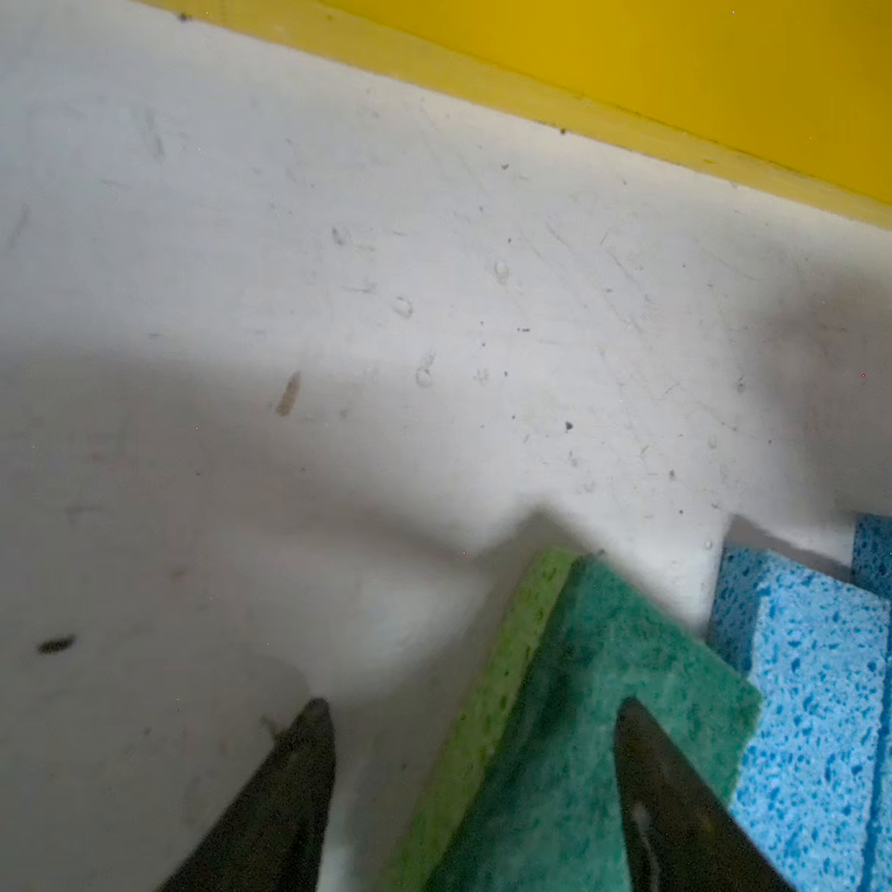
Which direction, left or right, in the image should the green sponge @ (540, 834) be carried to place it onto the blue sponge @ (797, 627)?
Right.
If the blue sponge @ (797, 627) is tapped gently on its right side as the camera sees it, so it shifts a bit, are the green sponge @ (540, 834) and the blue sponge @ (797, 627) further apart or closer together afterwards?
Closer together.
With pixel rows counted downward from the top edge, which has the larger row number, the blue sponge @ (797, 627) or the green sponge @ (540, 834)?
The green sponge.
